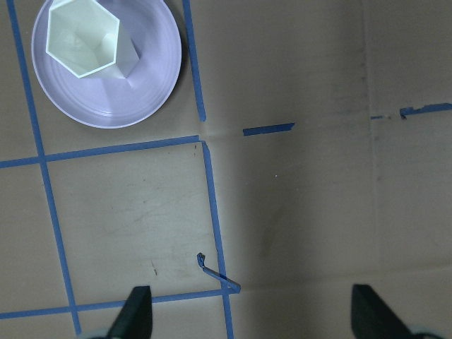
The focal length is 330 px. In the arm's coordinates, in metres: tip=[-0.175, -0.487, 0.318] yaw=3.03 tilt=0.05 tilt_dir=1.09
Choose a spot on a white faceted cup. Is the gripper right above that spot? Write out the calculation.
White faceted cup: pixel (88, 40)
Spot straight below the gripper: (240, 177)
Error right in the picture ≈ -0.202 m
Error up in the picture ≈ 0.192 m
Picture right, in the arm's axes = (cos(yaw), sin(yaw)) = (cos(3.03), sin(3.03)) = (-0.994, 0.111)
Picture up, in the arm's axes = (-sin(yaw), cos(yaw)) = (-0.111, -0.994)
Move = error right · picture right + error up · picture up = -0.202 · (-0.994, 0.111) + 0.192 · (-0.111, -0.994) = (0.179, -0.213) m
Target = tip + move = (-0.175, -0.487) + (0.179, -0.213) = (0.004, -0.700) m
Length of the move = √(0.179² + (-0.213)²) = 0.278 m
Lined up (within 0.02 m)? 0.278 ≥ 0.02, so no
